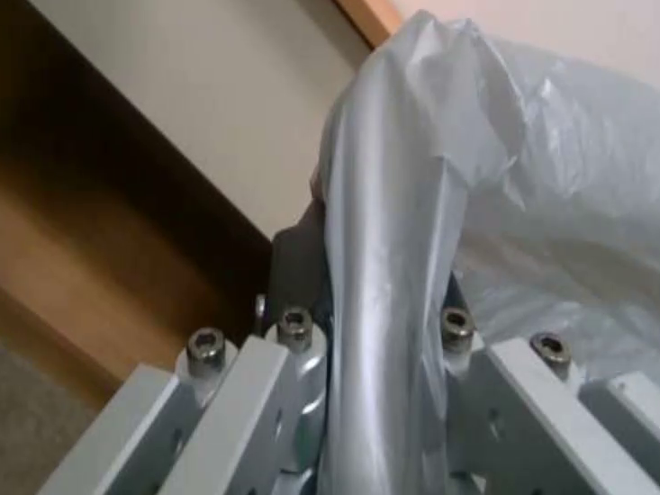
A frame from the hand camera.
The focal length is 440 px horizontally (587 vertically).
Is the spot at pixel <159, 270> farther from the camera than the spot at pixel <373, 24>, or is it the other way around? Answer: the spot at pixel <159, 270>
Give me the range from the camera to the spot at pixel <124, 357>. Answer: approximately 18.7 inches
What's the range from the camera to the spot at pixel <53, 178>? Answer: approximately 20.6 inches
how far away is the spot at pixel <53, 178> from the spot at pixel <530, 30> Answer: approximately 25.7 inches
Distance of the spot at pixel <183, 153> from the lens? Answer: approximately 13.2 inches
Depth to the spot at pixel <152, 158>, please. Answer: approximately 26.4 inches
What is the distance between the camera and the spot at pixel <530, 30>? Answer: approximately 24.4 inches
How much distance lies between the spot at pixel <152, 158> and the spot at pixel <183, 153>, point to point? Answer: approximately 14.8 inches
